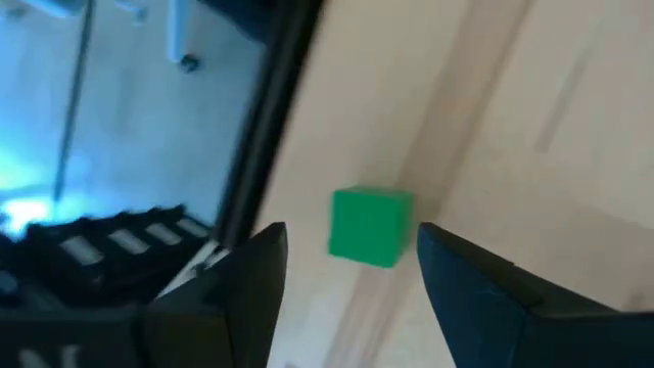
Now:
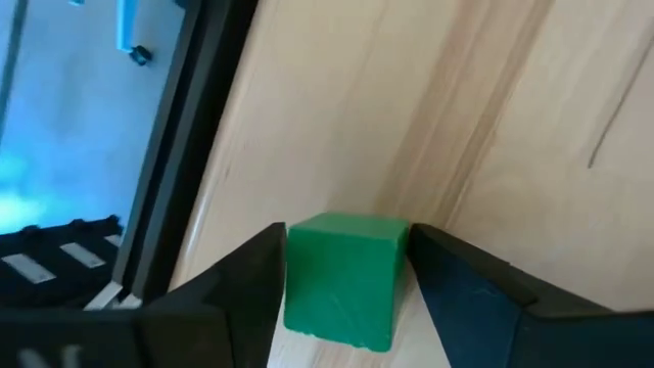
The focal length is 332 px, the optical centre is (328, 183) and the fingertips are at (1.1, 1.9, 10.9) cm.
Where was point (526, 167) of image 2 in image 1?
[500, 154]
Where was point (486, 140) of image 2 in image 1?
[471, 137]
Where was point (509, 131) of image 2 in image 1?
[487, 129]
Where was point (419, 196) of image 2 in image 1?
[424, 176]
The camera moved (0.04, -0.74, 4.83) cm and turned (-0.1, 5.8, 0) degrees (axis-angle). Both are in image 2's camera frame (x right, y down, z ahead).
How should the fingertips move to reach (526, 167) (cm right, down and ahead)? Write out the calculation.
In image 1: (500, 154)
Lens distortion: small
Corrected for the turn = (500, 154) rotated by (0.1, -5.8, 0) degrees = (459, 155)
Parallax in x = 459 - 526 = -67 px
Pixels from centre = 459 - 328 = 131 px
Depth = (focal length * move right - pixels from centre * move ahead) / parallax = (332 * 0.04 - 131 * 4.83) / (-67) = (13.28 - 632.73) / (-67) = -619.45 / (-67) = 9.2 cm
Right of the camera = (x - centre x) * depth / focal length = (526 - 328) * 9.2 / 332 = 5.5 cm
Down from the camera = (y - centre y) * depth / focal length = (167 - 183) * 9.2 / 332 = -0.4 cm
From the fingertips = (right, down, depth) - fingertips = (5.5, -0.4, 9.2) - (1.1, 1.9, 10.9) = (4.4, -2.3, -1.7) cm
Is that point where the fingertips would close? no
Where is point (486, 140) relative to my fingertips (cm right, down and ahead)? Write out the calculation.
In image 1: (471, 137)
Lens distortion: small
Corrected for the turn = (471, 137) rotated by (0.1, -5.8, 0) degrees = (433, 138)
Parallax in x = 433 - 486 = -53 px
Pixels from centre = 433 - 328 = 105 px
Depth = (focal length * move right - pixels from centre * move ahead) / parallax = (332 * 0.04 - 105 * 4.83) / (-53) = (13.28 - 507.15) / (-53) = -493.87 / (-53) = 9.3 cm
Right of the camera = (x - centre x) * depth / focal length = (486 - 328) * 9.3 / 332 = 4.4 cm
Down from the camera = (y - centre y) * depth / focal length = (140 - 183) * 9.3 / 332 = -1.2 cm
From the fingertips = (right, down, depth) - fingertips = (4.4, -1.2, 9.3) - (1.1, 1.9, 10.9) = (3.3, -3.1, -1.6) cm
Is that point where the fingertips would close? no
